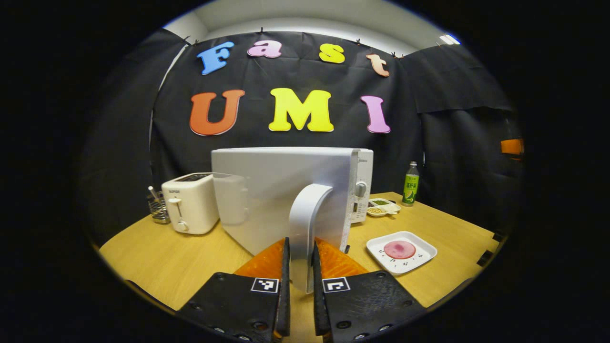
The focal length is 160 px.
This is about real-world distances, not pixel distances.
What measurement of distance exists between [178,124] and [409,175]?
1.151m

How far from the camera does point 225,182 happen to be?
0.242 m

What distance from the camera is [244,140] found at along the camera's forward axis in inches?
27.56

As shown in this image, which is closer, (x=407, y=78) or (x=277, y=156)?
(x=277, y=156)

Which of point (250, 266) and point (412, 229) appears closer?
point (250, 266)

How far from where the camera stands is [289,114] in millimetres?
733

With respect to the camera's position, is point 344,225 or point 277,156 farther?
point 277,156

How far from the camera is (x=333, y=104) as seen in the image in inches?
30.21

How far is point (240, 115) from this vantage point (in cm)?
67.7

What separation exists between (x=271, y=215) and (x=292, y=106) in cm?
72.2

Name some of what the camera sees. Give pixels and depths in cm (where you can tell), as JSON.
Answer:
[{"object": "white square plate", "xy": [421, 255]}, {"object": "pink round slice", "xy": [399, 248], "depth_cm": 26.0}, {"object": "small wire rack", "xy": [157, 209]}, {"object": "cream toaster", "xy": [189, 202], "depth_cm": 28.8}, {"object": "green bottle", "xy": [411, 183], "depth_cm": 49.6}]

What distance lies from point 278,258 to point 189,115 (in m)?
0.889

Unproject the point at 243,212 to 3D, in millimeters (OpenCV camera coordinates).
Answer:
(-95, 68, 219)

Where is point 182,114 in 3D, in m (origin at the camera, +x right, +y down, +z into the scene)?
(-0.664, -0.372, 0.577)

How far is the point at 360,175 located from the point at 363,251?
0.210 meters

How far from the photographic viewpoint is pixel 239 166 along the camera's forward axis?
20.0cm

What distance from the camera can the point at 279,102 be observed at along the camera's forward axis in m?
0.715

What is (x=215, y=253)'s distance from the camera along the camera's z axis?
0.807 ft
